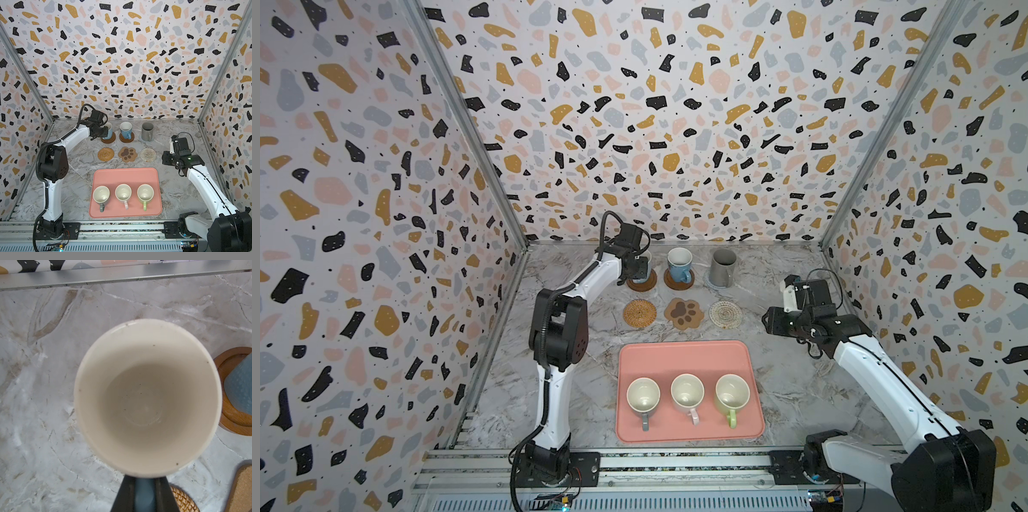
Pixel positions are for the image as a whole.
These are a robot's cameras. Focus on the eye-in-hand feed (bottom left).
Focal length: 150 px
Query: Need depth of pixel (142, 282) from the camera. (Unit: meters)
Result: 0.209 m or so.
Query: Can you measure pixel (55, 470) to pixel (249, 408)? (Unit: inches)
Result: The distance is about 8.6 in.
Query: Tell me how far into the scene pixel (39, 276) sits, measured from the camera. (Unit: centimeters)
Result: It's 22.8 cm away.
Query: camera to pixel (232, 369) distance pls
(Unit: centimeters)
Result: About 17.2 cm from the camera.
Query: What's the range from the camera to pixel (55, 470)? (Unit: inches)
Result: The depth is 7.1 in.
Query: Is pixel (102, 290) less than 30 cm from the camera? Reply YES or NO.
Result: YES
